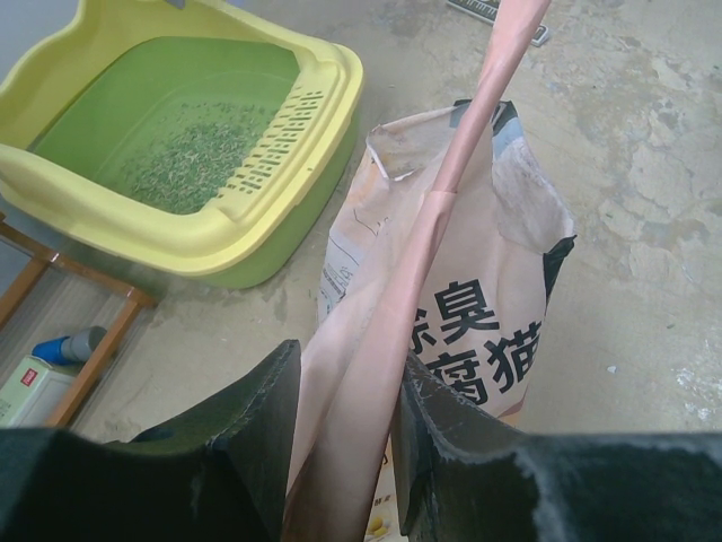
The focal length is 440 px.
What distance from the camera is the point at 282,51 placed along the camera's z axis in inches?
17.49

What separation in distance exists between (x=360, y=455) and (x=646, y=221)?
14.00 inches

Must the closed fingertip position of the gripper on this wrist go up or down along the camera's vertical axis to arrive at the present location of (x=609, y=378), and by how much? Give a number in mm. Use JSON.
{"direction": "down", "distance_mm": 50}

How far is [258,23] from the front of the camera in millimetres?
430

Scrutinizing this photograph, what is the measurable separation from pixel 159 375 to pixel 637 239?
0.44m

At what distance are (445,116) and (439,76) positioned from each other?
0.33 m

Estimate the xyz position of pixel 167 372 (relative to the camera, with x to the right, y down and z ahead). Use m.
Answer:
(-0.186, 0.091, 0.408)

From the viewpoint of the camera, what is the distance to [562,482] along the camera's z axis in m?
0.03

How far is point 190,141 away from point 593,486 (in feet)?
1.95

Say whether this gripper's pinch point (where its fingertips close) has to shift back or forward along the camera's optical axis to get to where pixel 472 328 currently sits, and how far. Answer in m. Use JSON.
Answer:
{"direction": "forward", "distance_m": 0.027}

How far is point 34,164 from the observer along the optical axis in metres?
0.35

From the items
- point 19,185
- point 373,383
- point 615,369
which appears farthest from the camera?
point 19,185

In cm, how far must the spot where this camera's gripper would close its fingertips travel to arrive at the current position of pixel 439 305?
4.7

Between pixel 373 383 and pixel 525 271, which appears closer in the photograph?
pixel 373 383

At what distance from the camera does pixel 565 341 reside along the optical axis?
0.33 meters

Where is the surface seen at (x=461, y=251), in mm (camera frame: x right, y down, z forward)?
(37, -9, 170)

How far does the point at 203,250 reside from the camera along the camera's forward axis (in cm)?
33.8

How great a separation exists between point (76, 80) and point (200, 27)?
16.1cm

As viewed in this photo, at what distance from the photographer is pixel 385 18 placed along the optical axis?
22.70 inches

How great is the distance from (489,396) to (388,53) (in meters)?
0.48

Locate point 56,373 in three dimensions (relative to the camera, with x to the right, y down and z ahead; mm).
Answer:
(-269, 85, 376)

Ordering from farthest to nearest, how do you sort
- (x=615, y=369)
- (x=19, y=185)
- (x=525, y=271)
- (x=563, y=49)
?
(x=563, y=49) → (x=19, y=185) → (x=615, y=369) → (x=525, y=271)

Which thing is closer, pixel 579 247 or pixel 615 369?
pixel 615 369

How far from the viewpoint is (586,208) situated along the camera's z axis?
38.1 centimetres

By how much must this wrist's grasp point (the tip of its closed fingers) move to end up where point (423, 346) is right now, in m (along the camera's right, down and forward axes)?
(0.031, 0.004, 0.030)

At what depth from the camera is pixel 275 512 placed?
0.11m

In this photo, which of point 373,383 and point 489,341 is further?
point 489,341
